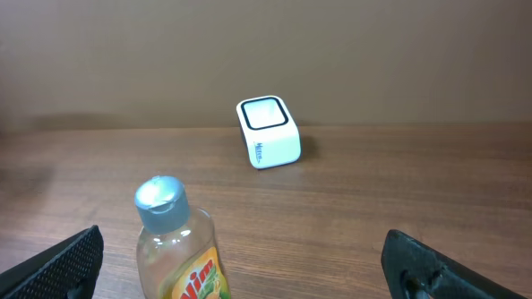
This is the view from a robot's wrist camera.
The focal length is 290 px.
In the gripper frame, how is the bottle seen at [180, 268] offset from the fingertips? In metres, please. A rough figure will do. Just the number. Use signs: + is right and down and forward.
-0.04, 0.08, 0.06

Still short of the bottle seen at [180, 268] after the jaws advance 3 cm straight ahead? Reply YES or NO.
YES

